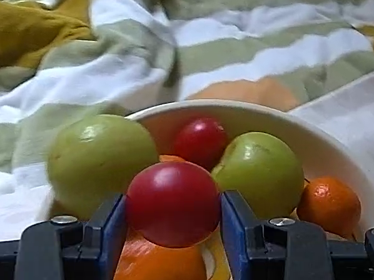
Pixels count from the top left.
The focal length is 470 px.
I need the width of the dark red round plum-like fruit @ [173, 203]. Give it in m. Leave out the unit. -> 0.029
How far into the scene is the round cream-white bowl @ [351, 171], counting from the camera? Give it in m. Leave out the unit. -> 0.252
